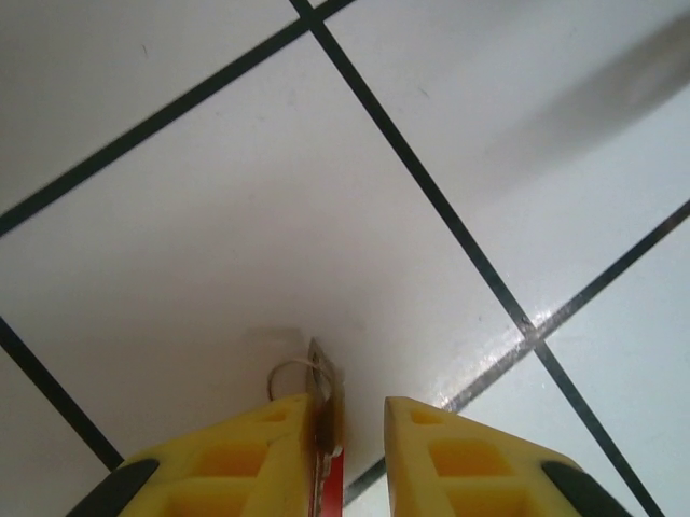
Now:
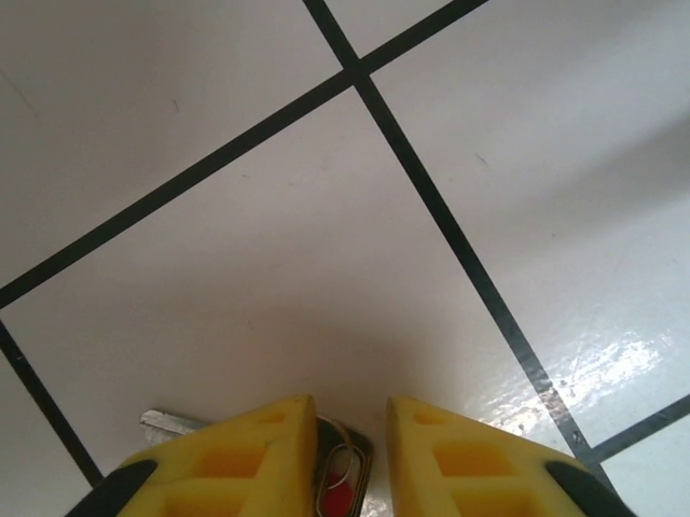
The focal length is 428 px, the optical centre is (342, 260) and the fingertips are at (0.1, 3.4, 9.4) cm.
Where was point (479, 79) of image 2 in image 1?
[414, 24]
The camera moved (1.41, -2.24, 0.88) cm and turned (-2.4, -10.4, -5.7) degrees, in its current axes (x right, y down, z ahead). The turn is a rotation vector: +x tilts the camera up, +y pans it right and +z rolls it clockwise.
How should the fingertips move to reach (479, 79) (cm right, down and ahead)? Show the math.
In image 1: (414, 24)
Lens distortion: small
Without the rotation = (414, 24) rotated by (2.4, 10.4, 5.7) degrees = (527, -1)
Shift in y = -1 - 79 = -80 px
Pixels from centre = -1 - 260 = -261 px
Depth = (focal length * move down - pixels from centre * move ahead) / shift = (428 * (-2.24) - (-261) * 0.88) / (-80) = (-958.72 - (-229.68)) / (-80) = -729.04 / (-80) = 9.1 cm
Right of the camera = (x - centre x) * depth / focal length = (479 - 342) * 9.1 / 428 = 2.9 cm
Down from the camera = (y - centre y) * depth / focal length = (79 - 260) * 9.1 / 428 = -3.8 cm
From the fingertips = (right, down, depth) - fingertips = (2.9, -3.8, 9.1) - (0.1, 3.4, 9.4) = (2.8, -7.2, -0.3) cm
Between the fingers? no
